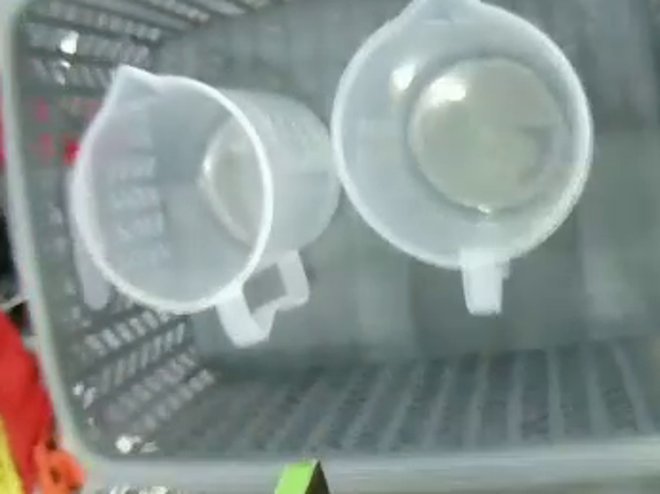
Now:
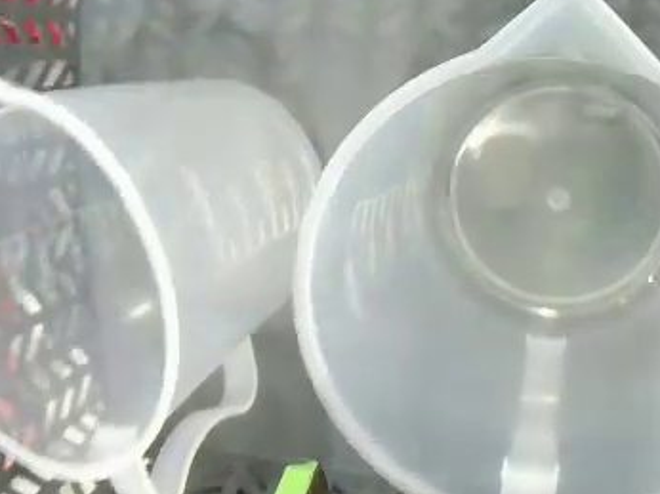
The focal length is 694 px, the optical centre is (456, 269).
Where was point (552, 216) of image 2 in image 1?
[483, 147]
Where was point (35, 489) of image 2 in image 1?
[149, 398]
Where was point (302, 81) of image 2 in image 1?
[311, 89]
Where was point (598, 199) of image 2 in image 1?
[508, 128]
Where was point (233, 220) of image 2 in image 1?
[288, 147]
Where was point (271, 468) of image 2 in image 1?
[321, 365]
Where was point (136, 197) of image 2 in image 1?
[242, 118]
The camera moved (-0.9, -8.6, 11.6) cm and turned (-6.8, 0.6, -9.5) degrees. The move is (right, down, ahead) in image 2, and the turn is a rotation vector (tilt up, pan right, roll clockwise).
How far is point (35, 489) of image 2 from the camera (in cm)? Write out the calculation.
In image 1: (149, 398)
Lens distortion: too large to triangulate
Estimated depth ≈ 22.6 cm
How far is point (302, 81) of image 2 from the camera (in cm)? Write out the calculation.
In image 1: (311, 89)
Lens distortion: too large to triangulate
Estimated depth ≈ 22.7 cm
